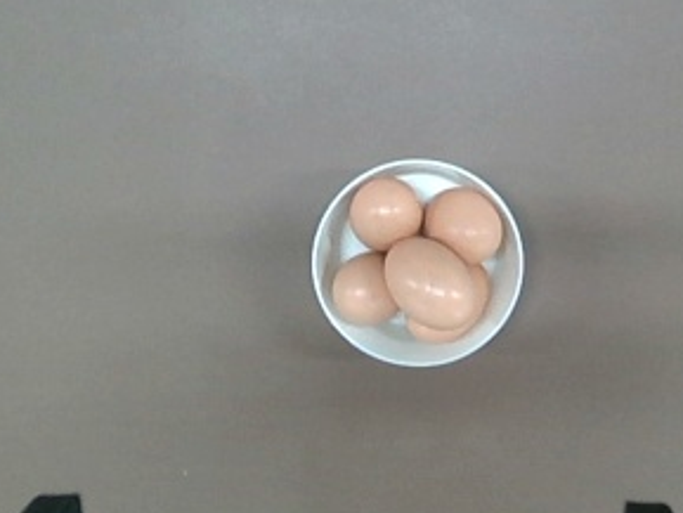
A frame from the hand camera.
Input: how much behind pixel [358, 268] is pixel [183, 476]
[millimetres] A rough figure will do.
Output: 87
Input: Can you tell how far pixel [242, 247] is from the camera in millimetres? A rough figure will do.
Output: 574
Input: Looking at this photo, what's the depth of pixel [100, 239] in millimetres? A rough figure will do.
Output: 580
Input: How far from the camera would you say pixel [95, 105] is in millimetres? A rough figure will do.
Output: 563
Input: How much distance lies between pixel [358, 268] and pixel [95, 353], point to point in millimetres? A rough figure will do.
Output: 187
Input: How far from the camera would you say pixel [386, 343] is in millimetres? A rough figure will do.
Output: 539
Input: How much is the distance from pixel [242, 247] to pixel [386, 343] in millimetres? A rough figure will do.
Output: 110
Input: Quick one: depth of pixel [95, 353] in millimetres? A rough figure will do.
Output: 596
